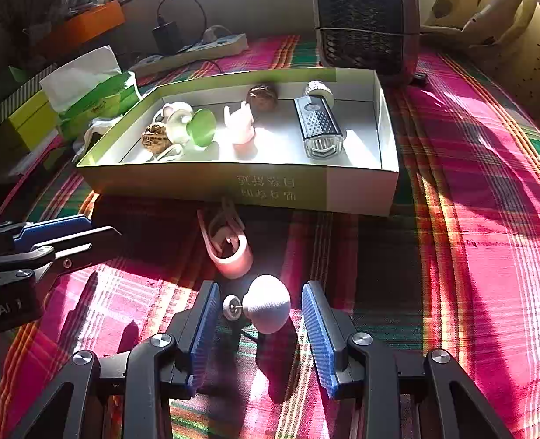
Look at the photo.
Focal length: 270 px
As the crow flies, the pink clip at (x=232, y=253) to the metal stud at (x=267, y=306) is 0.042 m.
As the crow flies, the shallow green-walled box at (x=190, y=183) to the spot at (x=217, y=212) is 0.029 m.
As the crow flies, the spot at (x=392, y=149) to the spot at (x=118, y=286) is 0.183 m.
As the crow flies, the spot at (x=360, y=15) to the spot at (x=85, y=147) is 0.338 m.
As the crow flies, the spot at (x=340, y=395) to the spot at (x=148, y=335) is 0.105 m.
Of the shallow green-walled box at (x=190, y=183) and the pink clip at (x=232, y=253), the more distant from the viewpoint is the shallow green-walled box.
